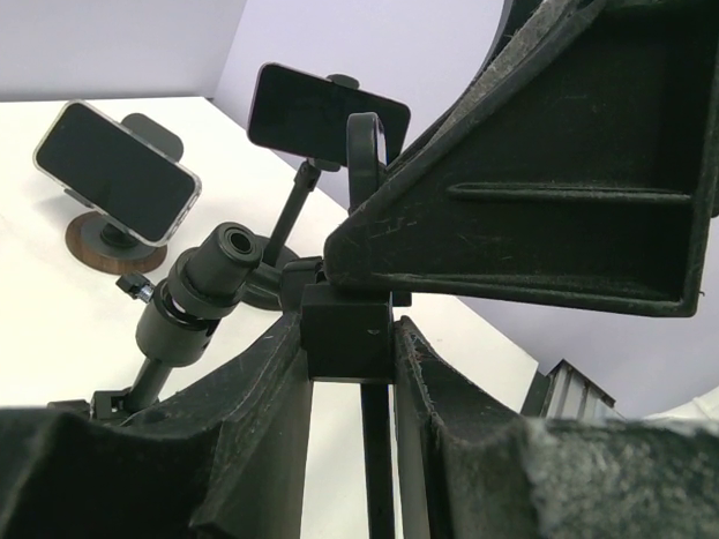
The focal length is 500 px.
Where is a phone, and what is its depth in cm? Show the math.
Position in the image: (132, 184)
Endpoints: (50, 128), (183, 218)
Span in the image = sqrt((183 - 50)^2 + (218 - 128)^2) = 161 px
True span: about 14.9 cm
Distance from the camera = focal length * true span / span in the image = 500 * 14.9 / 161 = 46.3 cm
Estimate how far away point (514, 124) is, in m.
0.11
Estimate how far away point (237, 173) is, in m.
0.72
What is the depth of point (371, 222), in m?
0.12
